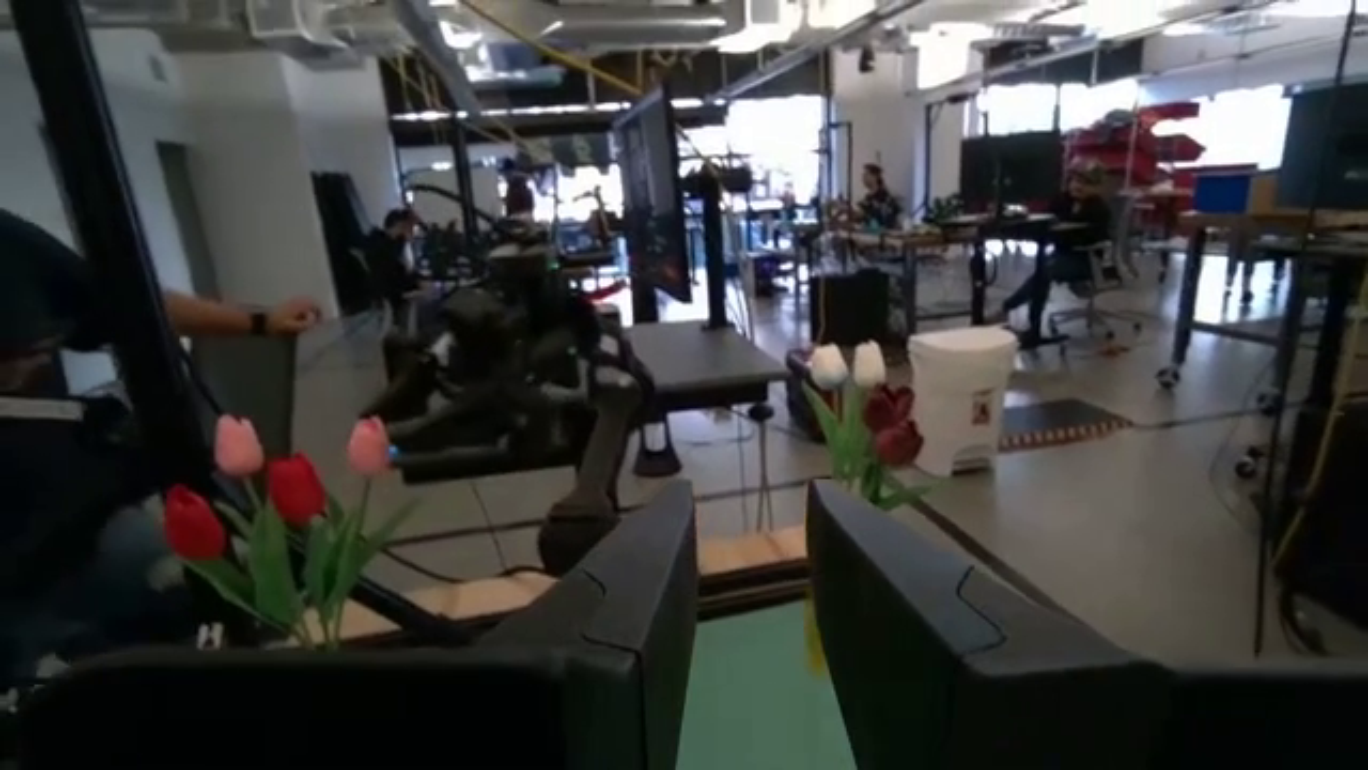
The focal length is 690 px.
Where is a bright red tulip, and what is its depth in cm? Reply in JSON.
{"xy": [197, 537], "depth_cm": 44.2}
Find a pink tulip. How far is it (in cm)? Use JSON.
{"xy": [240, 458], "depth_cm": 53.3}
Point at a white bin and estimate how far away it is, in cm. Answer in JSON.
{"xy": [962, 356], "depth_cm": 293.9}
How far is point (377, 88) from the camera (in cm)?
545.8
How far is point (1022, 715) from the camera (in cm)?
4.9
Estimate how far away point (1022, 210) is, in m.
4.64
